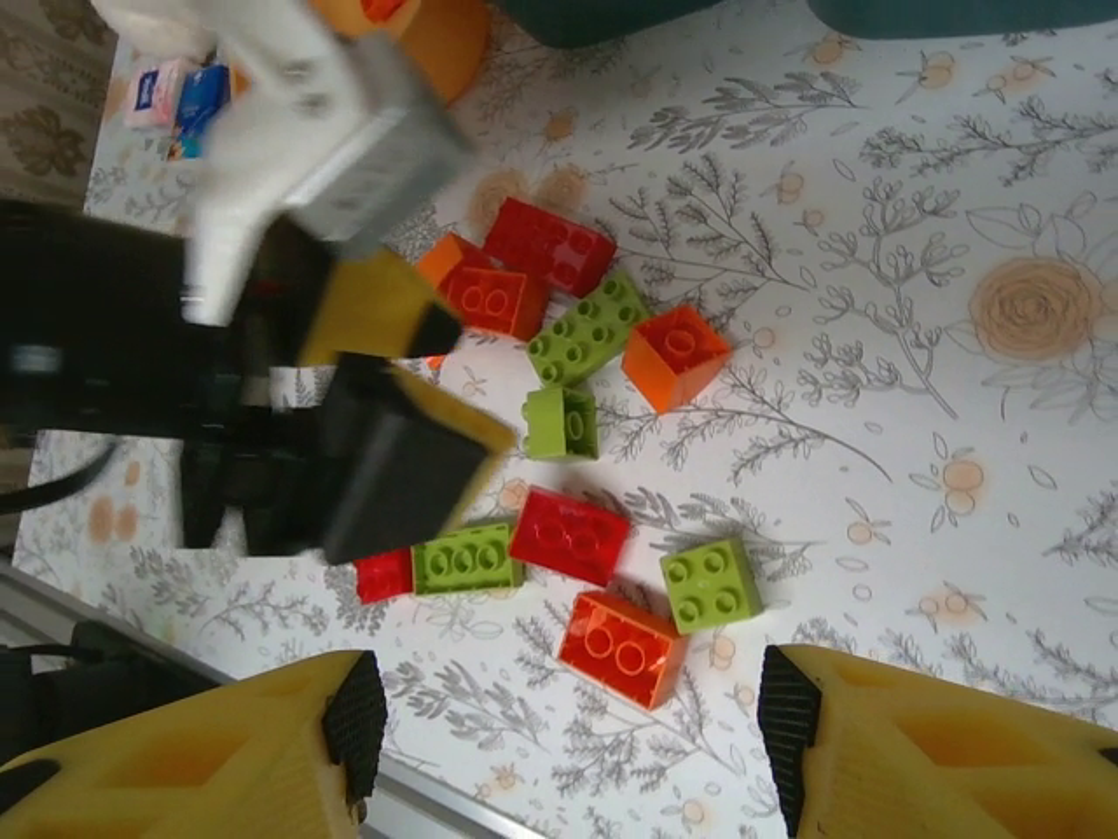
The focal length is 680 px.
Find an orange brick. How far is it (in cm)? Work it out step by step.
Location: (673, 353)
Edge pixels: (637, 387), (707, 324)
Span in pixels = sqrt((707 - 637)^2 + (387 - 324)^2) = 94 px
True span: about 4.1 cm
Depth = focal length * true span / span in pixels = 680 * 4.1 / 94 = 29.7 cm
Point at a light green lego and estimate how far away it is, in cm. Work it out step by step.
Location: (587, 336)
Edge pixels: (540, 376), (639, 293)
Span in pixels = sqrt((639 - 540)^2 + (376 - 293)^2) = 129 px
True span: about 6.2 cm
Depth = focal length * true span / span in pixels = 680 * 6.2 / 129 = 32.7 cm
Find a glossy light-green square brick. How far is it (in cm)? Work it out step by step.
Location: (463, 560)
Edge pixels: (464, 531), (469, 590)
Span in pixels = sqrt((469 - 464)^2 + (590 - 531)^2) = 59 px
True span: about 3.0 cm
Depth = focal length * true span / span in pixels = 680 * 3.0 / 59 = 34.6 cm
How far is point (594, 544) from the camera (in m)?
0.309
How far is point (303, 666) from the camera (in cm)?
8.3
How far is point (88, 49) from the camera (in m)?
0.691
